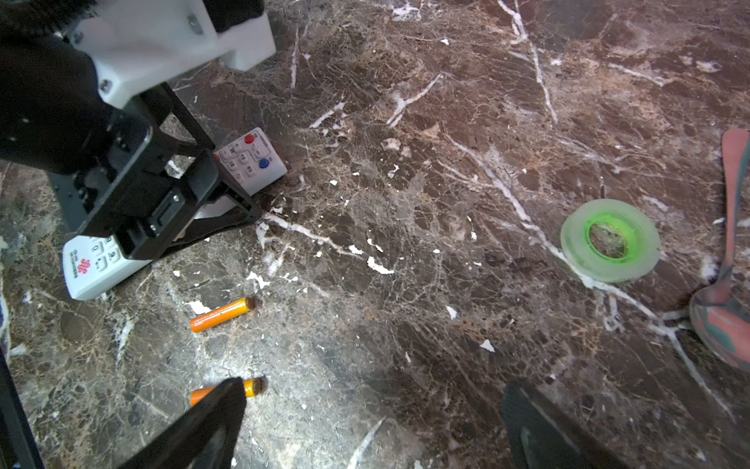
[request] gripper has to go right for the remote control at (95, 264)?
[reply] nope
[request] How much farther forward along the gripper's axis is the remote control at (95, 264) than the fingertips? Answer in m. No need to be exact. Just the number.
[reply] 0.11
